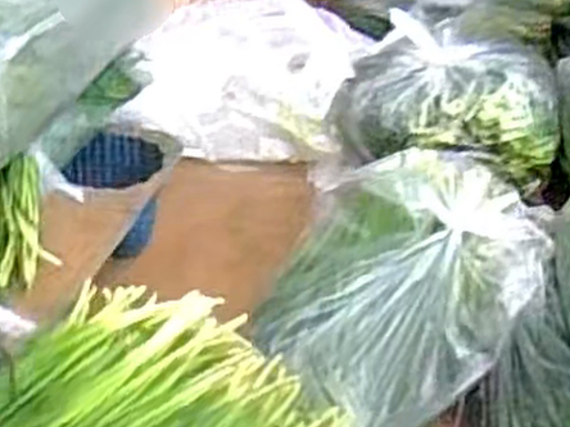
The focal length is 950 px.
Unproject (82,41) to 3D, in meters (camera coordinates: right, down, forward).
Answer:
(-0.244, -0.208, 1.135)

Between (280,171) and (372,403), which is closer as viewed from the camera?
(372,403)

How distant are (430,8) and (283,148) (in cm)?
48.6

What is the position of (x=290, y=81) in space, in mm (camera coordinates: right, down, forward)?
(9, -203, 1466)

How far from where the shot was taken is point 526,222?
118.4 centimetres

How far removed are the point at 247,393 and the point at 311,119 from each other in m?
0.675

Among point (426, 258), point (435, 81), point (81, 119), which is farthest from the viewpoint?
point (435, 81)

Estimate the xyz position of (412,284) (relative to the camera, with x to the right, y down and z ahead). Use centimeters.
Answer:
(13.8, 7.7, 105.0)

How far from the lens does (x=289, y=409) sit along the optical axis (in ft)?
2.827

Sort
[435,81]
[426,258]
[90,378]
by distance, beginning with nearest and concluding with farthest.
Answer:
[90,378] < [426,258] < [435,81]

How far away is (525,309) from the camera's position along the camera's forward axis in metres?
1.053

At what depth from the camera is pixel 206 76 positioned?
60.26 inches

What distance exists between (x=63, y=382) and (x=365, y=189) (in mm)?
450

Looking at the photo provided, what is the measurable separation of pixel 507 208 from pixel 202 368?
51.0 cm

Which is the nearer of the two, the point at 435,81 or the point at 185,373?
the point at 185,373

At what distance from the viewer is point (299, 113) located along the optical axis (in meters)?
1.464

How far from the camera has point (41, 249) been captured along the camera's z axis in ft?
3.402

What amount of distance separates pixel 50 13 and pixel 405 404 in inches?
21.42

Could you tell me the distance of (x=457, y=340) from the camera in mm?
1030

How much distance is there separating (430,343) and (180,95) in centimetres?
67.5

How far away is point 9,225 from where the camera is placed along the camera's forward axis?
100.1 centimetres

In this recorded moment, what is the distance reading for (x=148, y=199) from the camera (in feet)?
3.900

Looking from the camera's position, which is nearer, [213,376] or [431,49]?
[213,376]
